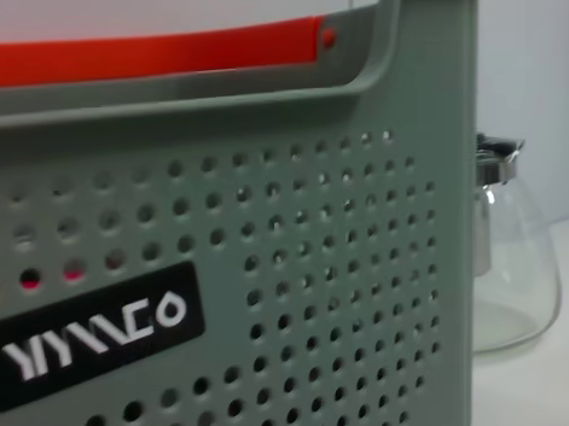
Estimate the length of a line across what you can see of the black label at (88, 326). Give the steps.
True size ≈ 2.2 cm
Edge pixels: (79, 295), (103, 374)
Size in pixels = √((103 - 79)² + (374 - 295)²) = 83 px
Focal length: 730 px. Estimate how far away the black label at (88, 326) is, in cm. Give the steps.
Depth = focal length × true size / size in pixels = 730 × 2.2 / 83 = 19.3 cm
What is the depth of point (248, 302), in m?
0.216
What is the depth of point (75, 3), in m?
0.437
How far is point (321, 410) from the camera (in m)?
0.240
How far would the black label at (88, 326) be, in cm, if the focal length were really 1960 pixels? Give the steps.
Depth = focal length × true size / size in pixels = 1960 × 2.2 / 83 = 52.0 cm
